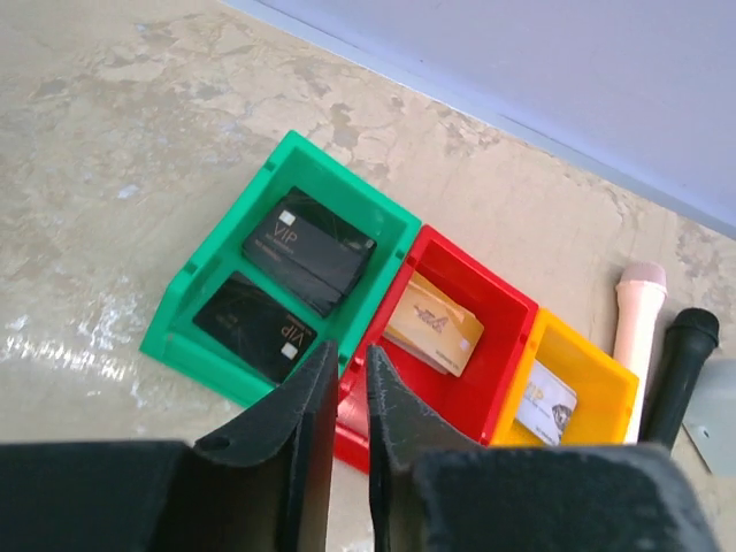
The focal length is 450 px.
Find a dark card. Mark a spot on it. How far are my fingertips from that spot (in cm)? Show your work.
Where the fingertips would meet: at (350, 353), depth: about 14.8 cm
Dark card: at (242, 316), depth: about 35.3 cm
Ahead = object depth - fingertip depth = 35.3 - 14.8 = 20.5 cm
Right of the fingertips: about -9.7 cm
Down from the fingertips: about 0.5 cm
Distance = sqrt(ahead^2 + right^2 + down^2) = sqrt(20.5^2 + (-9.7)^2 + 0.5^2) = 22.7 cm
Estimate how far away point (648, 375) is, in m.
0.493
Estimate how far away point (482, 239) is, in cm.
45.9
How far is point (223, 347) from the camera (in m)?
0.342
